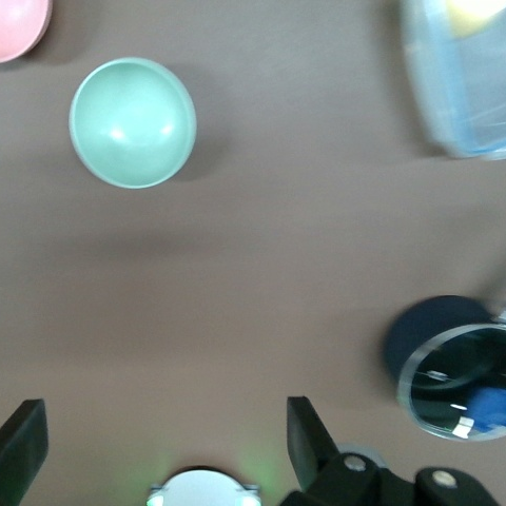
fingertip offset to the green bowl at (x=133, y=111) = Left 59 mm / up 190 mm / forward 339 mm.
